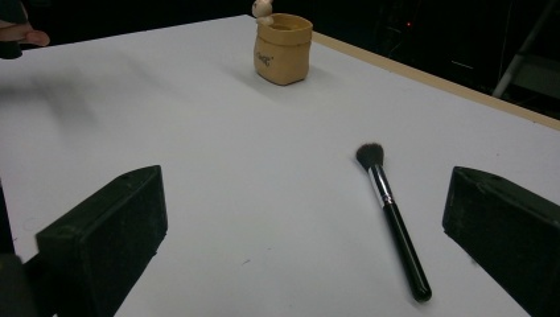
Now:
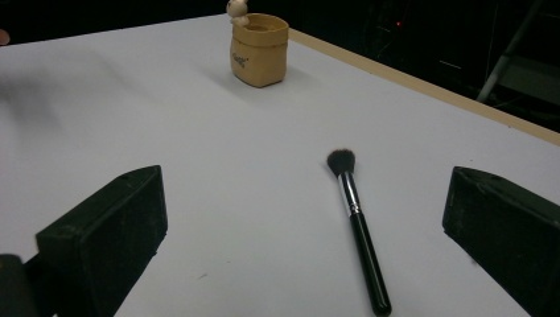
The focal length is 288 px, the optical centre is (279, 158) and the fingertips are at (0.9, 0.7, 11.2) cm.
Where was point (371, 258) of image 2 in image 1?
[408, 246]
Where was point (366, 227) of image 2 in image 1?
[400, 217]
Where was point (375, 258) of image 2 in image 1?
[412, 246]
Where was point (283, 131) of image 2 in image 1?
[310, 127]
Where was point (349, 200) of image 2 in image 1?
[381, 191]
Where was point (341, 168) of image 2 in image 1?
[370, 161]
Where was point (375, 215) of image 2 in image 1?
[407, 206]
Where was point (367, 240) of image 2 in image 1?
[402, 229]
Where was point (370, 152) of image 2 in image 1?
[397, 145]
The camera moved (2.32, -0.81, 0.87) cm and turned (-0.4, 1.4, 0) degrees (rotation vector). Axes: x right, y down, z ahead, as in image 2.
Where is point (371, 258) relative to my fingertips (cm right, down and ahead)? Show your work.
Match in image 1: (408, 246)
Lens distortion: small
With the camera's turn undone = (408, 246) rotated by (0.4, -1.4, 0) degrees = (399, 243)
Disparity in x = 399 - 371 = 28 px
Pixels from centre = 399 - 279 = 120 px
Depth = (focal length × move right - pixels from centre × move ahead) / disparity = (288 × 2.32 - 120 × 0.87) / 28 = (668.16 - 104.4) / 28 = 563.76 / 28 = 20.1 cm
Right of the camera = (x - centre x) × depth / focal length = (371 - 279) × 20.1 / 288 = 6.4 cm
Down from the camera = (y - centre y) × depth / focal length = (258 - 158) × 20.1 / 288 = 7.0 cm
From the fingertips = (right, down, depth) - fingertips = (6.4, 7.0, 20.1) - (0.9, 0.7, 11.2) = (5.5, 6.3, 8.9) cm
Between the fingers? no
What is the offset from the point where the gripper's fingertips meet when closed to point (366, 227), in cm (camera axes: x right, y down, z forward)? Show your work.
Match in image 1: (400, 217)
Lens distortion: small
With the camera's turn undone = (400, 217) rotated by (0.4, -1.4, 0) degrees = (392, 214)
Disparity in x = 392 - 366 = 26 px
Pixels from centre = 392 - 279 = 113 px
Depth = (focal length × move right - pixels from centre × move ahead) / disparity = (288 × 2.32 - 113 × 0.87) / 26 = (668.16 - 98.31) / 26 = 569.85 / 26 = 21.9 cm
Right of the camera = (x - centre x) × depth / focal length = (366 - 279) × 21.9 / 288 = 6.6 cm
Down from the camera = (y - centre y) × depth / focal length = (227 - 158) × 21.9 / 288 = 5.2 cm
From the fingertips = (right, down, depth) - fingertips = (6.6, 5.2, 21.9) - (0.9, 0.7, 11.2) = (5.7, 4.5, 10.7) cm
Between the fingers? no
